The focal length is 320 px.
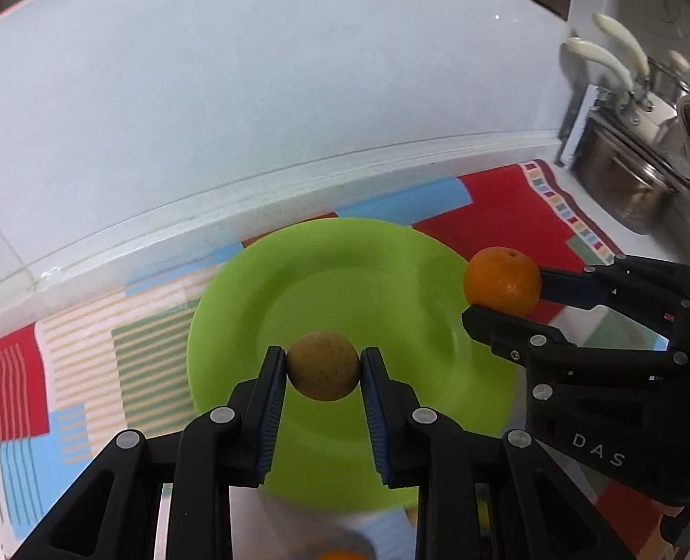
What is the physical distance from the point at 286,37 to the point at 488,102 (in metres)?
0.242

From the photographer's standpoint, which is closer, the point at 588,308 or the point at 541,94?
the point at 588,308

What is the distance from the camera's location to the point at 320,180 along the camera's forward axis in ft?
0.846

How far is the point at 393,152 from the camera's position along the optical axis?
283 millimetres

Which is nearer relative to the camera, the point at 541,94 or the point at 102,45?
the point at 102,45

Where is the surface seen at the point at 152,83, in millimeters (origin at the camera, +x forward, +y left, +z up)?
(138, 113, 119)

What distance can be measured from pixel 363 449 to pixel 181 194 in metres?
0.212

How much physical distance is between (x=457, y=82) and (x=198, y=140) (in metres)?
0.240

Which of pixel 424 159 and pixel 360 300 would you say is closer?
pixel 360 300

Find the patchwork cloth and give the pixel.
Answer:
(14, 380)

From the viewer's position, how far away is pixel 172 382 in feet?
0.601

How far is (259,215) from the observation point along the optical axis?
0.243 meters

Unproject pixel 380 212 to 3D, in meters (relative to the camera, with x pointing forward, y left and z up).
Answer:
(0.288, -0.033, 0.062)

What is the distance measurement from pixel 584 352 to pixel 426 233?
0.208 metres

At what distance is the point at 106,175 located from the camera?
16.2 centimetres

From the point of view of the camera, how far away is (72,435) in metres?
0.143

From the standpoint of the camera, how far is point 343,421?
177mm

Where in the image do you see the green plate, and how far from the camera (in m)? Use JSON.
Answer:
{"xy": [352, 286], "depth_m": 0.238}

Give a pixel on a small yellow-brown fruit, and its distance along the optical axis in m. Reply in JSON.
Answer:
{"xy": [323, 365], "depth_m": 0.103}

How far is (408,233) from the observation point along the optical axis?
0.852 feet

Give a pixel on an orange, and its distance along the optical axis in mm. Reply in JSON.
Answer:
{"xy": [502, 281], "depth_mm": 140}
